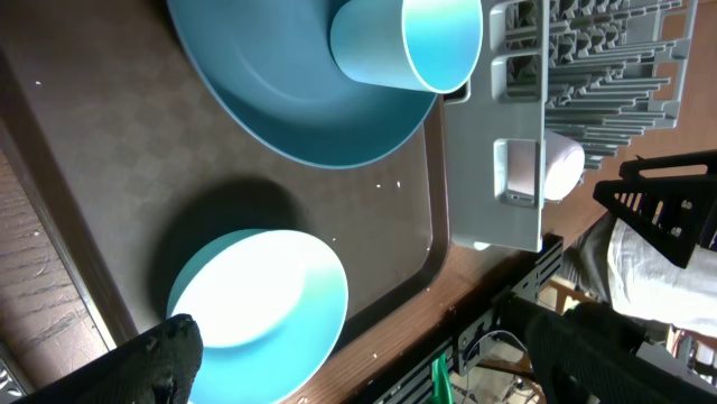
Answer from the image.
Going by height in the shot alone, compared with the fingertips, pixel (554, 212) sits higher.
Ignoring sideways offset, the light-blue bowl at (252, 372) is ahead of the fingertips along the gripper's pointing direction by 10.5 cm.
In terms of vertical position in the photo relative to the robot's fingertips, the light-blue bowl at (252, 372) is further down.
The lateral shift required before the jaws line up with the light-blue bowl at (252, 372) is 7.6 cm left.
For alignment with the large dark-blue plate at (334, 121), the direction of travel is left.
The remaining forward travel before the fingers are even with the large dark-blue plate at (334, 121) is 20.1 cm.
